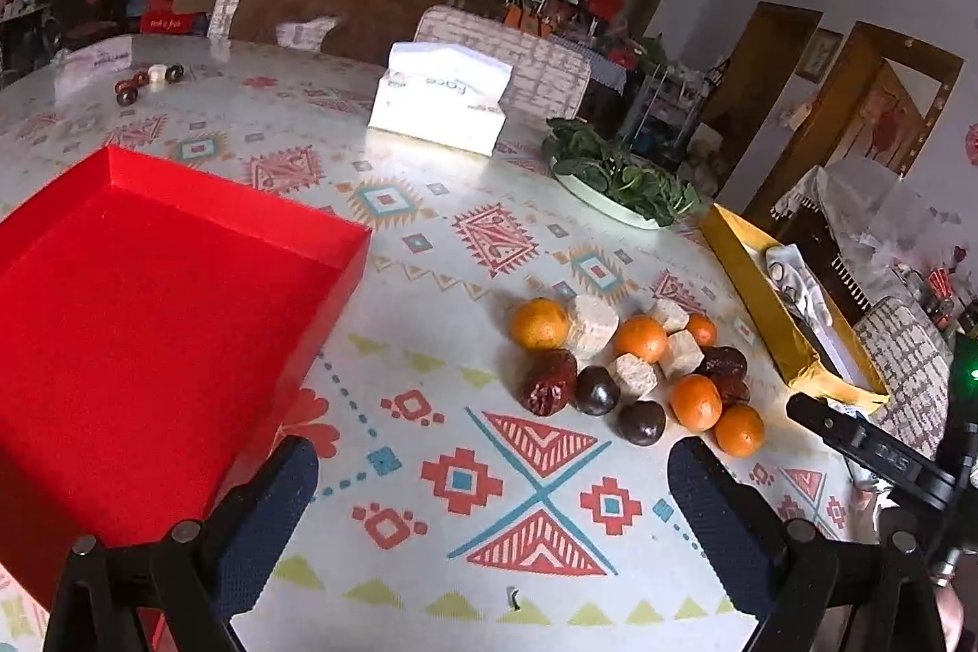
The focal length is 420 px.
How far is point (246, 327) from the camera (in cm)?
18.6
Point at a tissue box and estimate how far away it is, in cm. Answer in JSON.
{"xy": [447, 111], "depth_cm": 39.7}
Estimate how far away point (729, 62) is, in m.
2.86
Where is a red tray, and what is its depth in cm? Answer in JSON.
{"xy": [137, 329], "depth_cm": 15.6}
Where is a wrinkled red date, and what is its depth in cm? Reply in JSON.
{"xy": [550, 382], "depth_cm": 21.3}
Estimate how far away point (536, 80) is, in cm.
83.9
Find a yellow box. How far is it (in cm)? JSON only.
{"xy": [799, 363], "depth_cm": 33.2}
